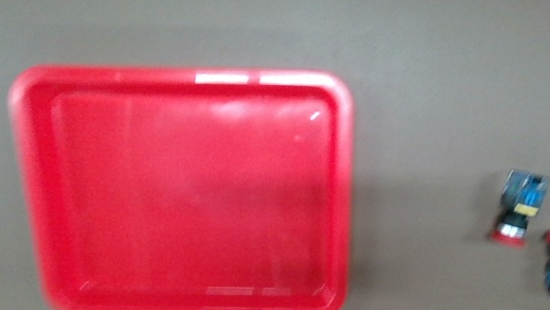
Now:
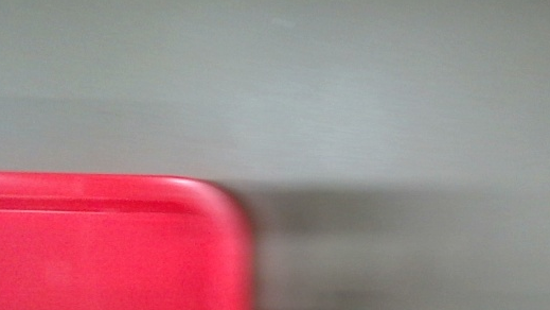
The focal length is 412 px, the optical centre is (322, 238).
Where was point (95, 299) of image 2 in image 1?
[255, 154]
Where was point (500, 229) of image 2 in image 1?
[495, 109]
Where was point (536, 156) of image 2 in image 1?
[517, 64]
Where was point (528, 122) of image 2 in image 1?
[512, 43]
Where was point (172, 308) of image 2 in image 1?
[300, 159]
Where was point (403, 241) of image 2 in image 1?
[438, 116]
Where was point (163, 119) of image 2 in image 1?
[300, 41]
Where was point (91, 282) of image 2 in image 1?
[253, 143]
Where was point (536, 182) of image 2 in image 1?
[517, 79]
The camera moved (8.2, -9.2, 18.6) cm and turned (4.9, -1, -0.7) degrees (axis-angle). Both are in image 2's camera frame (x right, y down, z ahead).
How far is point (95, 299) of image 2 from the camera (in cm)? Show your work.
In image 1: (255, 154)
Lens distortion: small
Without the rotation = (255, 154) rotated by (-4.9, 1, 0.7) degrees = (264, 190)
Shift in x = 264 - 95 = 169 px
Pixels from centre = 264 - 322 = -58 px
Depth = (focal length · move right - pixels from centre · move ahead) / shift = (412 · 8.2 - (-58) · 18.6) / 169 = (3378.4 - (-1078.8)) / 169 = 4457.2 / 169 = 26.4 cm
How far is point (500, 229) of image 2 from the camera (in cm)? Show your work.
In image 1: (495, 109)
Lens distortion: small
Without the rotation = (495, 109) rotated by (-4.9, 1, 0.7) degrees = (501, 148)
Shift in y = 148 - 229 = -81 px
Pixels from centre = 148 - 238 = -90 px
Depth = (focal length · move down - pixels from centre · move ahead) / shift = (412 · (-9.2) - (-90) · 18.6) / (-81) = (-3790.4 - (-1674)) / (-81) = -2116.4 / (-81) = 26.1 cm
